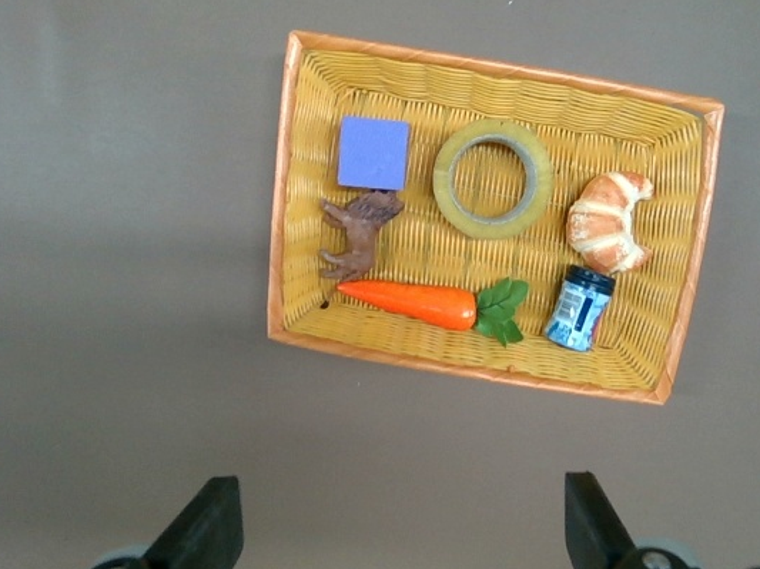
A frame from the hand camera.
**Question:** Could you tell me the side and height adjustment to line the gripper up with the tape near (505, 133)?
**Answer:** right 2.9 inches and up 6.1 inches

**Question:** Relative to the gripper, how far over to the left or right is the croissant?
**Answer:** right 6.5 inches

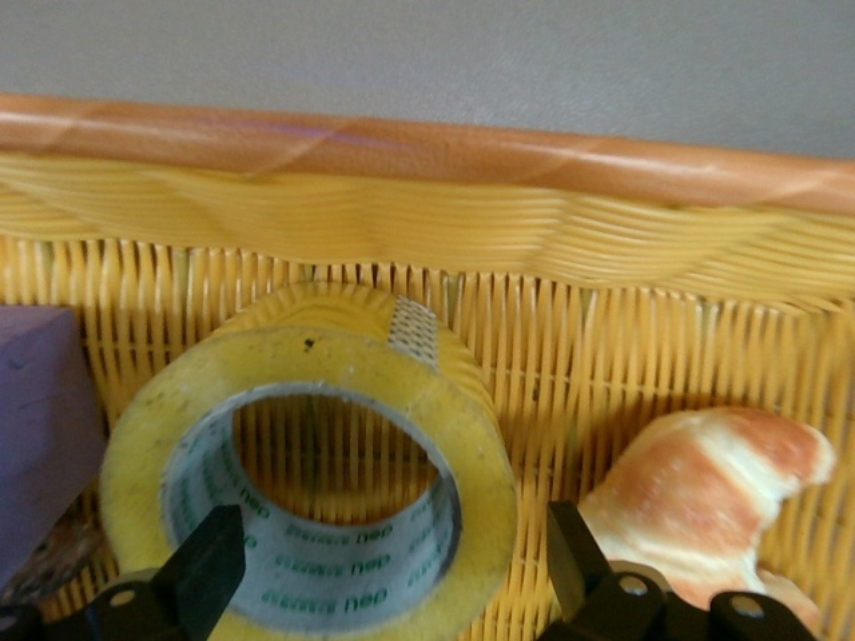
**Question:** Could you tell me the side and height adjustment to line the gripper up with the croissant?
**Answer:** right 3.4 inches and up 0.3 inches

**Question:** Relative to the gripper, how far over to the left or right is the tape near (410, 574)?
**Answer:** right 0.2 inches

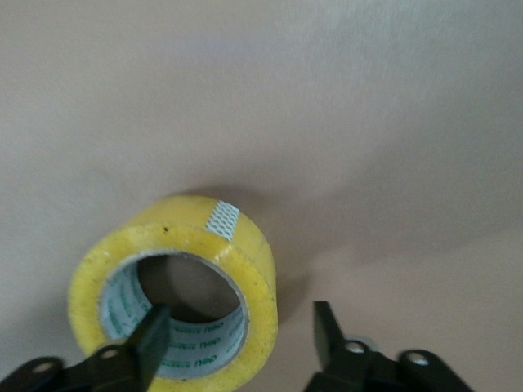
**Question:** Could you tell me the side and height adjustment to line the gripper up with the tape?
**Answer:** left 0.6 inches and down 1.2 inches

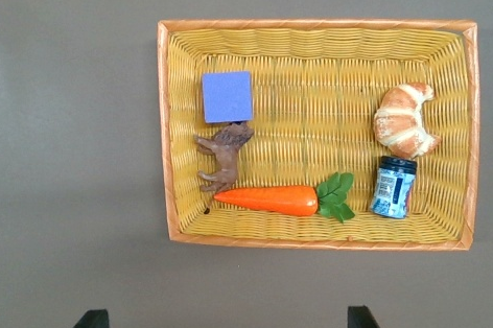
**Question:** Could you tell me the side and height adjustment to line the gripper up with the basket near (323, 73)?
**Answer:** right 4.2 inches and up 5.6 inches

